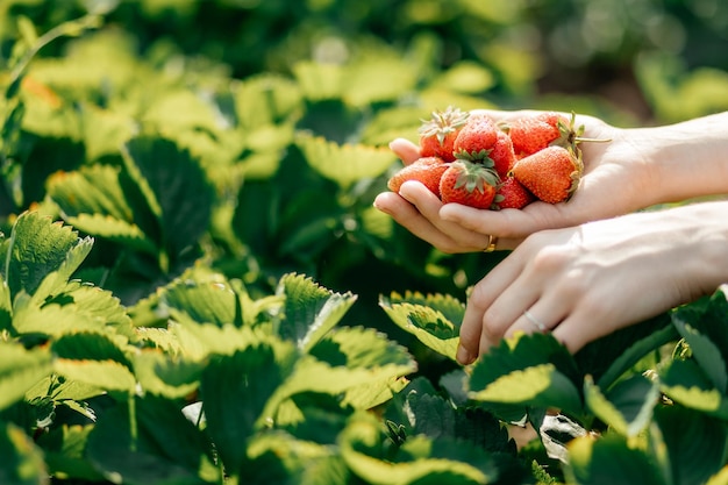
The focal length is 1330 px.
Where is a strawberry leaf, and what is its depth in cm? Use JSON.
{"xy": [171, 191], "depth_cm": 93.8}
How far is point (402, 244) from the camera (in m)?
0.962
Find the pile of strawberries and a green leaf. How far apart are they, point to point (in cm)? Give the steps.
Pile of strawberries: at (497, 158), depth: about 85.1 cm
Green leaf: at (350, 364), depth: about 72.3 cm
Offset across the image: about 15.1 cm
Depth offset = 85.1 - 72.3 = 12.8 cm
Total distance = sqrt(offset across the image^2 + depth offset^2) = sqrt(15.1^2 + 12.8^2) = 19.8 cm
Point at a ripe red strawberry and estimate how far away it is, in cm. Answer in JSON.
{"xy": [550, 173], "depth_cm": 82.5}
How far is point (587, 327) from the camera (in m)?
0.730
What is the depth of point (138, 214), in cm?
93.4
